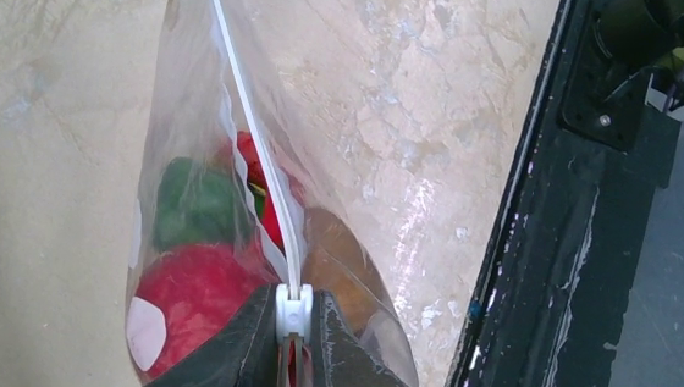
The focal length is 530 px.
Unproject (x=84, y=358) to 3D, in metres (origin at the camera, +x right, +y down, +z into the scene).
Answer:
(-0.169, 0.108, 0.334)

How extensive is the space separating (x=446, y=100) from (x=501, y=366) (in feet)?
0.69

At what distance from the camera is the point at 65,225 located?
0.35 meters

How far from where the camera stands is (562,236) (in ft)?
1.40

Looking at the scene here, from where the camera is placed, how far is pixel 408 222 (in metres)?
0.41

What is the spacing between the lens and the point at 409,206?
1.340 ft

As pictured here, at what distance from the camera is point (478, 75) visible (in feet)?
1.46

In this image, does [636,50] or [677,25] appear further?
[636,50]

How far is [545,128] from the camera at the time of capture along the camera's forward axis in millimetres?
444

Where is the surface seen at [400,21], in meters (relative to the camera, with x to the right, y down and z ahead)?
(0.047, -0.141, 0.439)

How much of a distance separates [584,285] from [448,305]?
11.4 centimetres

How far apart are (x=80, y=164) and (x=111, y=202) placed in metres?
0.03

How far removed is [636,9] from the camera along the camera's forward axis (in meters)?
0.42

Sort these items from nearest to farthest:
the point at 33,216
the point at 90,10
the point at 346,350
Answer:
the point at 346,350 → the point at 33,216 → the point at 90,10

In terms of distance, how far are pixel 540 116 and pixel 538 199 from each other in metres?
0.07

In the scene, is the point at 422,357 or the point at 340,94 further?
the point at 340,94

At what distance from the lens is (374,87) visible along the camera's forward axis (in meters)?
0.42
